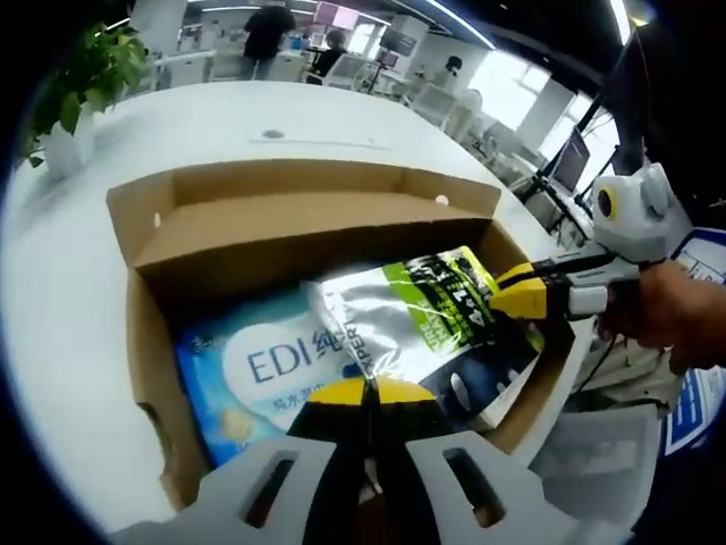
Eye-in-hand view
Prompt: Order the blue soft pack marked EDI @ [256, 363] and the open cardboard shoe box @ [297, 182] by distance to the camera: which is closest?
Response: blue soft pack marked EDI

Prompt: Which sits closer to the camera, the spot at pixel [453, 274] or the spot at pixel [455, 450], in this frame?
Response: spot at pixel [455, 450]

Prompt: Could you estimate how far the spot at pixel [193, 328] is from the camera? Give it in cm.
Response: 11.3

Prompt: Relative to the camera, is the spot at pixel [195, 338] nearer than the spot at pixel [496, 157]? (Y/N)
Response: Y

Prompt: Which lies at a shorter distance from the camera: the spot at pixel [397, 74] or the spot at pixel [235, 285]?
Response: spot at pixel [235, 285]

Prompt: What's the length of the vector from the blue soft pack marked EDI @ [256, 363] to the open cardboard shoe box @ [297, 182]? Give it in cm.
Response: 20.0

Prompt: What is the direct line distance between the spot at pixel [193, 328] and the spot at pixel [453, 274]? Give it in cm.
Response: 18.8

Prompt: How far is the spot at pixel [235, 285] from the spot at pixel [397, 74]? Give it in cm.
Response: 417.5

